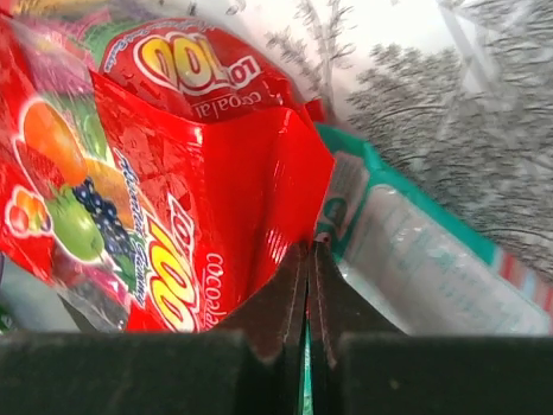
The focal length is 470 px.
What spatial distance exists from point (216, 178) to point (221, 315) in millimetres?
50

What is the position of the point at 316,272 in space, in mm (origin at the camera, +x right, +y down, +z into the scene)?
(10, 16, 114)

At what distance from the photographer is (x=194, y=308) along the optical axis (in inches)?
6.39

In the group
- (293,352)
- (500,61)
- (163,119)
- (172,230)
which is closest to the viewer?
(293,352)

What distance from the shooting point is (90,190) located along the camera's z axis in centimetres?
17.8

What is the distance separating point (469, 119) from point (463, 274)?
4.2 cm

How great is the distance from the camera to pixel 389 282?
13.9 centimetres

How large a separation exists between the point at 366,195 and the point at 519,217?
42 mm

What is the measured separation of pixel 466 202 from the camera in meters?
0.130

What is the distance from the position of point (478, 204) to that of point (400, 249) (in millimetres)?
26

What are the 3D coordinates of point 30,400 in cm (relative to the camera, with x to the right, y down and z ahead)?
(-1.6, 1.3, 3.3)

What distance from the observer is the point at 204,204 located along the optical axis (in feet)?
0.438

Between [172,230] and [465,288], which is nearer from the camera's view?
[465,288]

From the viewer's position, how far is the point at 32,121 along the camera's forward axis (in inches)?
7.15

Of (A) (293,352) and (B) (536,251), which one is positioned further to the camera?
(B) (536,251)

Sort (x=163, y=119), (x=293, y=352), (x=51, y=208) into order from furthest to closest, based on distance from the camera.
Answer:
1. (x=51, y=208)
2. (x=163, y=119)
3. (x=293, y=352)

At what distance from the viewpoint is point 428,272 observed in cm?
13.0

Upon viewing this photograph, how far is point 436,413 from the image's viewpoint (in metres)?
0.030

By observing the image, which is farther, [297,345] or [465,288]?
[465,288]

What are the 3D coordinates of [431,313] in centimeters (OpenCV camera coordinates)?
(4.5, 3.1, 13.2)

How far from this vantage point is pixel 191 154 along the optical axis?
0.128 meters

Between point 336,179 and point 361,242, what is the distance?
0.021 m

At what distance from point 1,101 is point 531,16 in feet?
0.619
